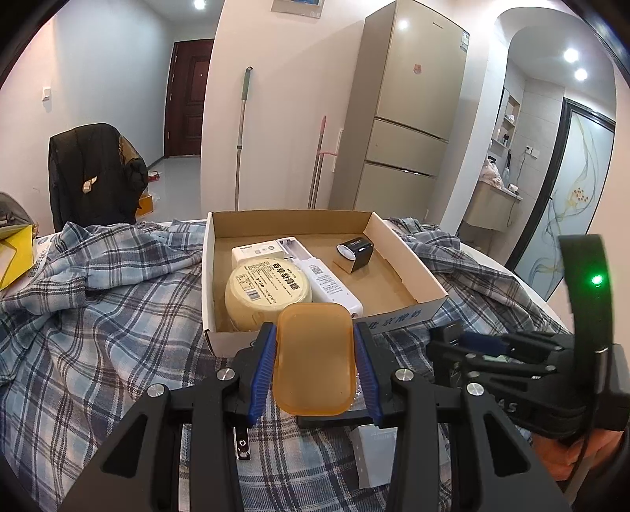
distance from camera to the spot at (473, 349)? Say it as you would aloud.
seventeen centimetres
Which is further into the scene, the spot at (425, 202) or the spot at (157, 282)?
the spot at (425, 202)
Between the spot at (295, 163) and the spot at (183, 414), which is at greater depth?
the spot at (295, 163)
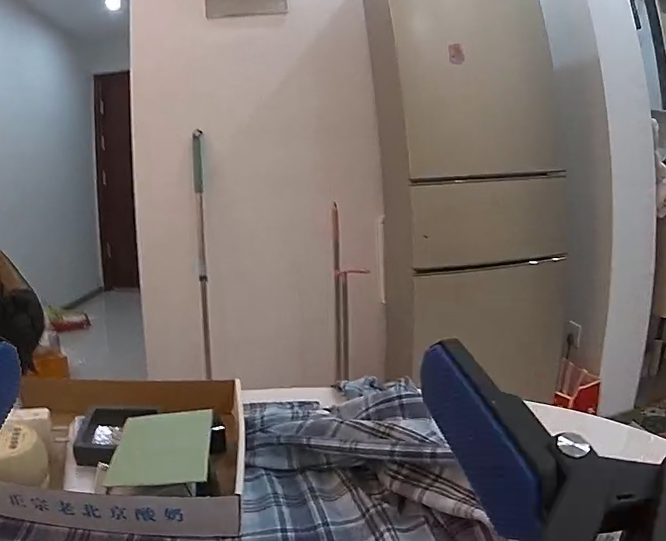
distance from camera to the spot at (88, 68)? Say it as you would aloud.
three hundred ninety centimetres
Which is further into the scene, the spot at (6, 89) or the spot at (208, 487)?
the spot at (6, 89)
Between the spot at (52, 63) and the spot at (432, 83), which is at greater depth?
the spot at (52, 63)
